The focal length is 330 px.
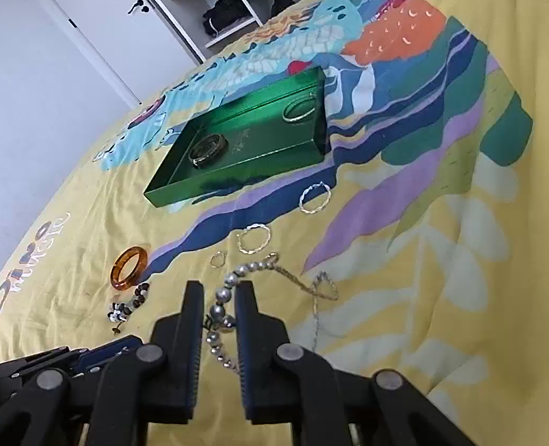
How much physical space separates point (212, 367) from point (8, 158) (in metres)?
2.11

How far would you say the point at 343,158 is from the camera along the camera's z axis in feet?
1.14

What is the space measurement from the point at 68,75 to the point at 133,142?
190.3cm

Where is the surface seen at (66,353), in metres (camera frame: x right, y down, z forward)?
(-0.163, 0.111, 0.211)

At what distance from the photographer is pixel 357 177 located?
1.043ft

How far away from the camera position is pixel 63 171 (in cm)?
190.7

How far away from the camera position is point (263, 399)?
0.07m

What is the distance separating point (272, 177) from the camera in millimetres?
422

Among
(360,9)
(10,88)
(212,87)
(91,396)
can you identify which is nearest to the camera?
(91,396)

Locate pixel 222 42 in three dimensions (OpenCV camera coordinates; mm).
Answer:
(-279, -1070, 1709)

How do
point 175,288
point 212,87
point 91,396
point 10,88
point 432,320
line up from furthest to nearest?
point 10,88 → point 212,87 → point 175,288 → point 432,320 → point 91,396

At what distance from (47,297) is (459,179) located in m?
0.69

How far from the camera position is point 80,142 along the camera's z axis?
207.3cm

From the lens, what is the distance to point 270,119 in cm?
52.7

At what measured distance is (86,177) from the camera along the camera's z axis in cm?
94.3

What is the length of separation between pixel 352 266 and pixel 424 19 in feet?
1.23

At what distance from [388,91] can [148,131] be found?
735 millimetres

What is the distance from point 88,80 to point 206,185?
8.257 ft

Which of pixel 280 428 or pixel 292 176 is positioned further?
pixel 292 176

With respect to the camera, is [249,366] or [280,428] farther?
[280,428]

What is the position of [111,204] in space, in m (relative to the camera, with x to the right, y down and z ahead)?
(-0.355, -0.039, 0.652)

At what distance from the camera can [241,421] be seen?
22.5cm
